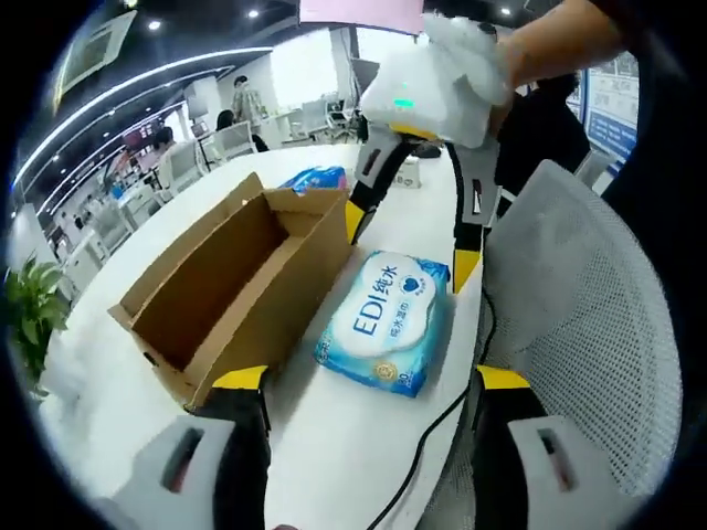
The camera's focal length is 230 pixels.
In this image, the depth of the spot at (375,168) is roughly 7.2 in.
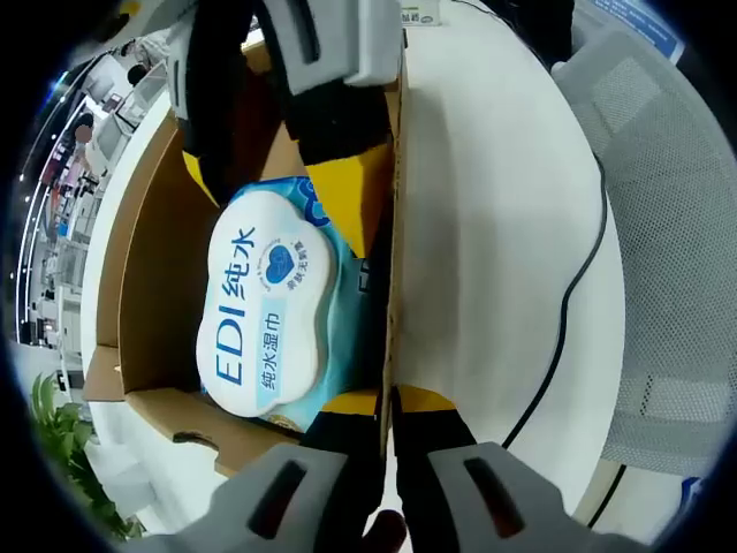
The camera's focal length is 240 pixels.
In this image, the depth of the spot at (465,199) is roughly 6.1 in.
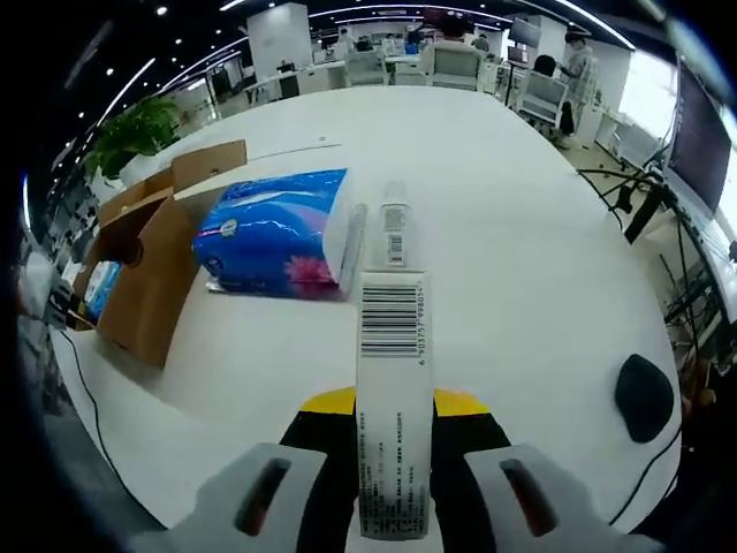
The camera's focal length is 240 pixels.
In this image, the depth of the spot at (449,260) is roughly 8.2 in.
